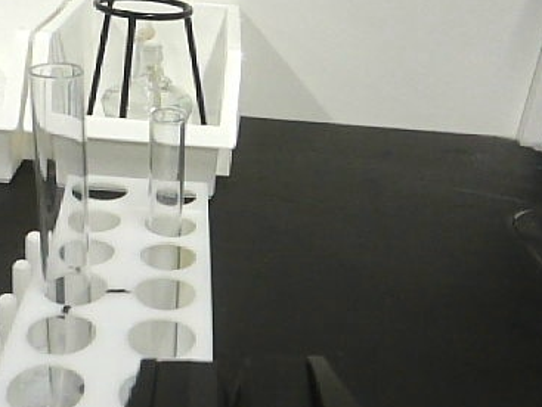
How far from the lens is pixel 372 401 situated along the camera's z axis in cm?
38.2

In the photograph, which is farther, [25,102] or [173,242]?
[25,102]

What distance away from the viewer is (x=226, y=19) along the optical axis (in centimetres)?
67.3

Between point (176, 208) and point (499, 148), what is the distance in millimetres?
521

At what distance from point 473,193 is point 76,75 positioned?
47.9 cm

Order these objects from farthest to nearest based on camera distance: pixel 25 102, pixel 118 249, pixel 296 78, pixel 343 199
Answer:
pixel 296 78
pixel 343 199
pixel 25 102
pixel 118 249

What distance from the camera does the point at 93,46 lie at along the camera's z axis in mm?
680

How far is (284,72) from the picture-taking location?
0.752 m

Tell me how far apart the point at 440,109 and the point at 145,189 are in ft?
1.615

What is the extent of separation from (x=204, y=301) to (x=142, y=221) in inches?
2.65

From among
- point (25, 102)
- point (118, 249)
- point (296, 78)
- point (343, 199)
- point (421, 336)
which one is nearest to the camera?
point (118, 249)

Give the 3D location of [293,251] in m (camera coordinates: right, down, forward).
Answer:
(0.016, 0.034, 0.516)

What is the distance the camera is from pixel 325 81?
2.485 ft

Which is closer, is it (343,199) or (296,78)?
(343,199)

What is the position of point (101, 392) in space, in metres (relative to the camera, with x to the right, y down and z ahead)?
(-0.053, 0.059, 0.223)

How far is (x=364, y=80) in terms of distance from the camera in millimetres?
759

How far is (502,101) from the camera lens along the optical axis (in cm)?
77.8

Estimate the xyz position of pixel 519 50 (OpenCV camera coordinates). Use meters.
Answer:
(0.248, -0.154, 0.757)

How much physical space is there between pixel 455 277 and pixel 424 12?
0.329 metres

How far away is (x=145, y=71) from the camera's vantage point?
1.942 ft

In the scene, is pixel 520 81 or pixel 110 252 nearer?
pixel 110 252

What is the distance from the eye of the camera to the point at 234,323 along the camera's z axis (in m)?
0.429

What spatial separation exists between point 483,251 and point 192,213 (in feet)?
0.942
